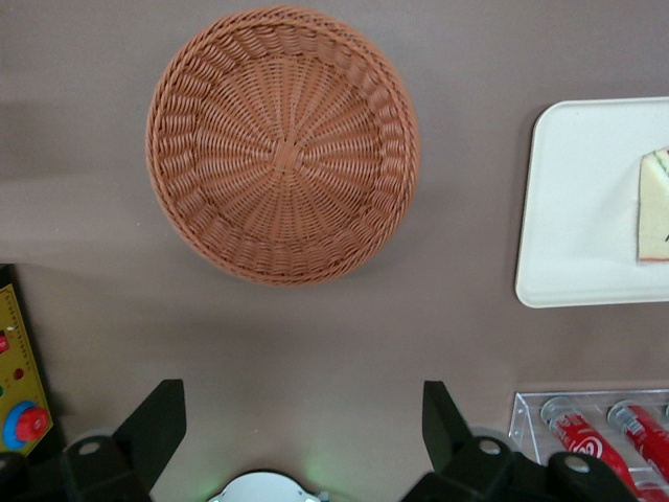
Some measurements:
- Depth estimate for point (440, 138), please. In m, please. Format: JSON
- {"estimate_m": 0.484}
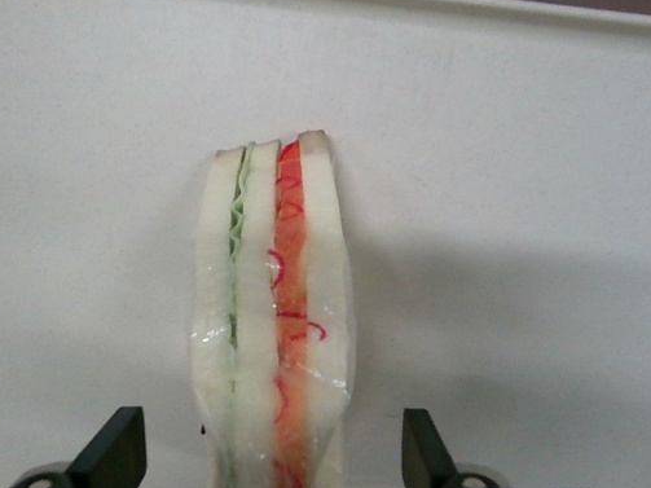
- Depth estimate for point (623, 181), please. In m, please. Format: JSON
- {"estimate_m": 0.204}
